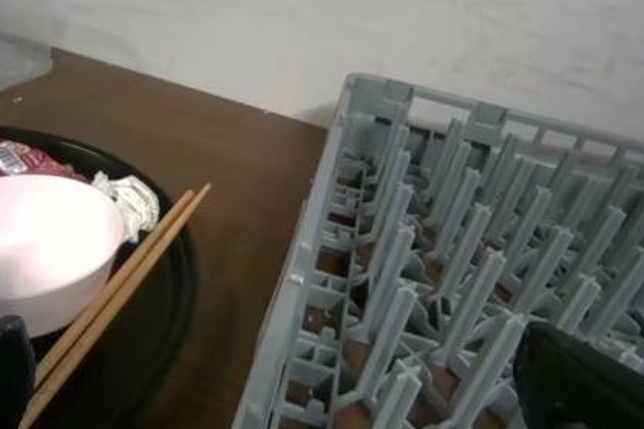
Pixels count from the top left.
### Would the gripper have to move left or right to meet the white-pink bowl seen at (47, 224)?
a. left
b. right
a. left

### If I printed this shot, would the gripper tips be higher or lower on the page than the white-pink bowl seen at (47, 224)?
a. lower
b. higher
a. lower

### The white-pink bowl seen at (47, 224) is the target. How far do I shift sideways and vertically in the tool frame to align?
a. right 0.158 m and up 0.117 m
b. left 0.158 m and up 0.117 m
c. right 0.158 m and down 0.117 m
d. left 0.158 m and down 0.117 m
d. left 0.158 m and down 0.117 m

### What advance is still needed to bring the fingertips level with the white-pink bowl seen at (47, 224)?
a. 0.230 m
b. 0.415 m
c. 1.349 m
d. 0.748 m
a. 0.230 m

